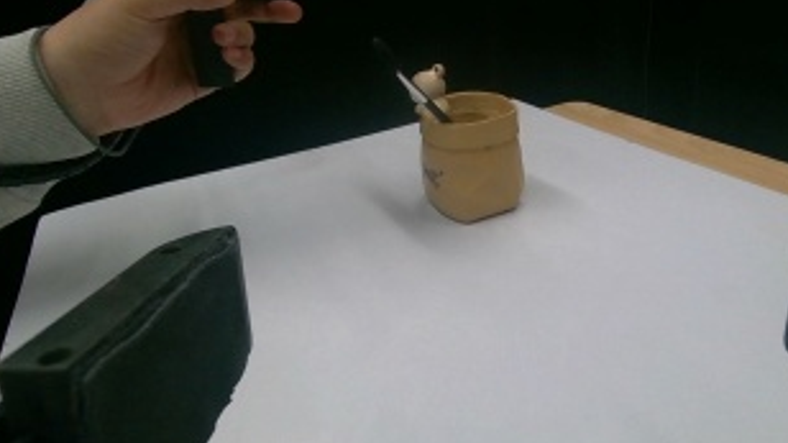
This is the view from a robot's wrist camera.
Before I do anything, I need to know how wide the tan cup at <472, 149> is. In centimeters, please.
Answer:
7.1 centimeters.
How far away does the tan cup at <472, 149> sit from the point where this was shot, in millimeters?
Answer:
384 millimeters.
